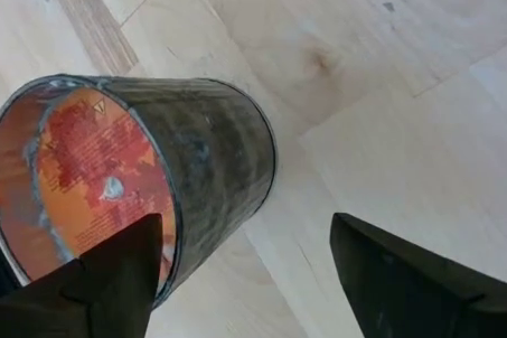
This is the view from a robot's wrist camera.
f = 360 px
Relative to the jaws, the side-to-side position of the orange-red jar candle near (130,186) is 1.4 in to the left.
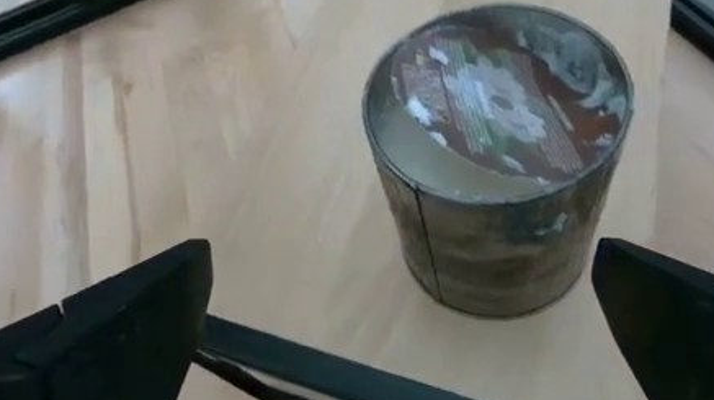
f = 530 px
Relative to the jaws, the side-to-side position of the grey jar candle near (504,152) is 1.2 in to the right.
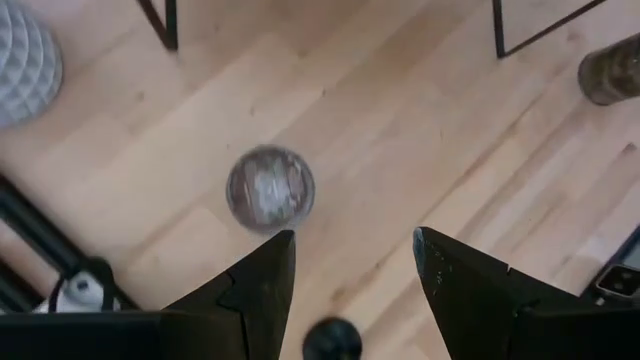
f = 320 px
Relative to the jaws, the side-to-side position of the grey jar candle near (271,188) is 2.2 in to the left.
